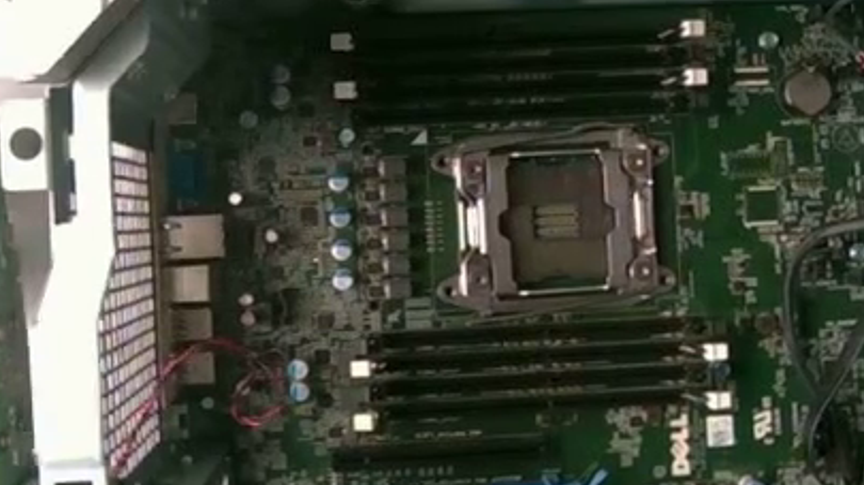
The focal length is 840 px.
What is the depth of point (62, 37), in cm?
21.5
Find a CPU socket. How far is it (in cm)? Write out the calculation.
Pixel: (557, 208)
Endpoints: (459, 227), (650, 213)
Span in pixels = sqrt((650 - 459)**2 + (227 - 213)**2) = 192 px
Actual span ~ 8.3 cm
Distance from the camera = focal length * actual span / span in pixels = 840 * 8.3 / 192 = 36.3 cm
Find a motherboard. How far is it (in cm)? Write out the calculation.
Pixel: (476, 246)
Endpoints: (165, 298), (777, 322)
Span in pixels = sqrt((777 - 165)**2 + (322 - 298)**2) = 612 px
Actual span ~ 26.1 cm
Distance from the camera = focal length * actual span / span in pixels = 840 * 26.1 / 612 = 35.8 cm
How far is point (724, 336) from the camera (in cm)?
35.3
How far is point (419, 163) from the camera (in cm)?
36.4
